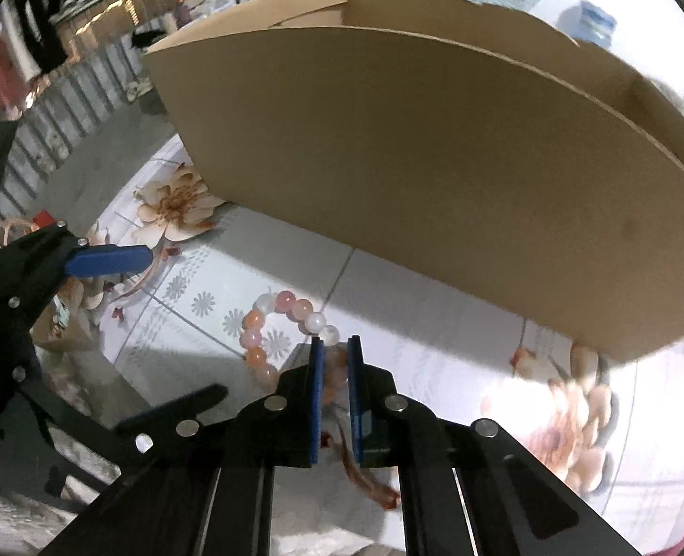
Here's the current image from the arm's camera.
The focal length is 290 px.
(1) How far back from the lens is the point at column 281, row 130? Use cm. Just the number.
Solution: 9.0
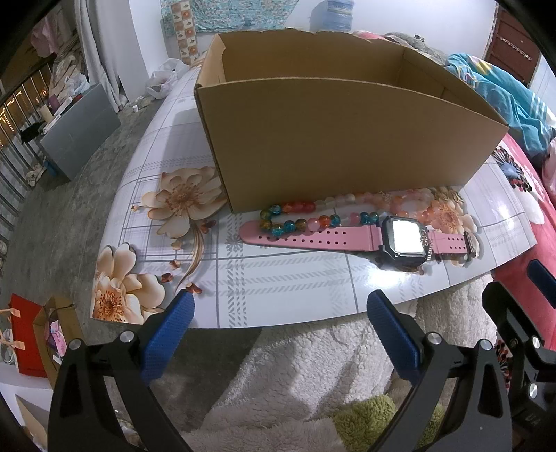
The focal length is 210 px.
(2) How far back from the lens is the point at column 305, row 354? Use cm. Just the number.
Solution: 15.5
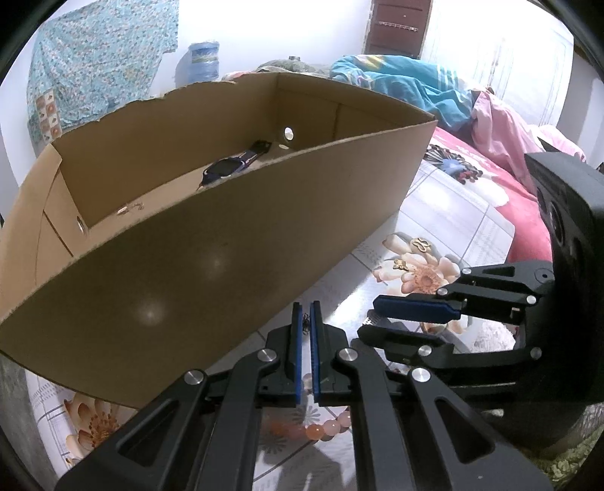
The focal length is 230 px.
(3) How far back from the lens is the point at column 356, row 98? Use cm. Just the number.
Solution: 20.6
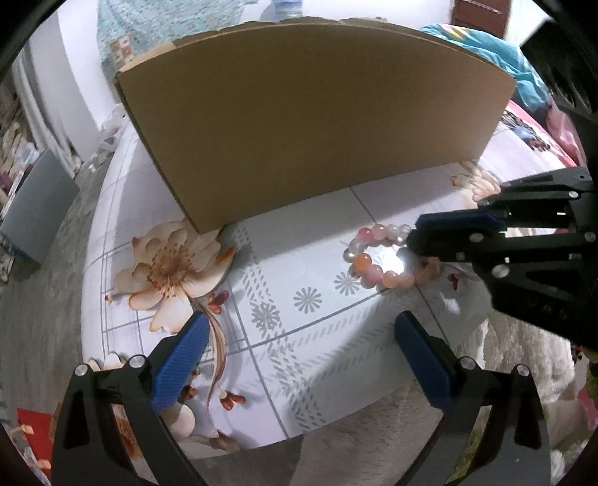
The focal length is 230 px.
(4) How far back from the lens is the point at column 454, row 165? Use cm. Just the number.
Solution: 17.8
